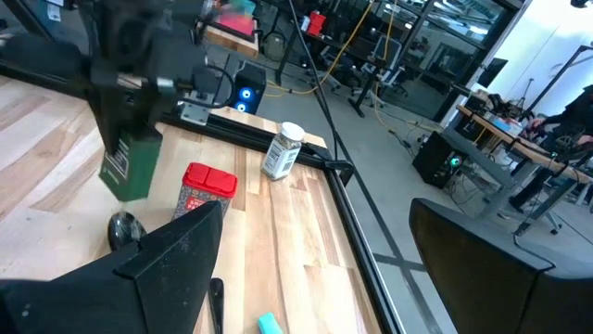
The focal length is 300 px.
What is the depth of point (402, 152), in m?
3.996
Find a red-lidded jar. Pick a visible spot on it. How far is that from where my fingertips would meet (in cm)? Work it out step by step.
Where the fingertips would meet: at (324, 217), depth ≈ 10.9 cm
Red-lidded jar: at (208, 185), depth ≈ 36.7 cm
Forward = object depth − fingertip depth = 36.7 − 10.9 = 25.8 cm
Right of the fingertips ≈ -11.5 cm
Down from the fingertips ≈ 0.5 cm
Straight-line distance = √(forward² + right² + down²) = √(25.8² + (-11.5)² + 0.5²) = 28.3 cm
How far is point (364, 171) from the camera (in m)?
3.015
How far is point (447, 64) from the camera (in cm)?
484.1
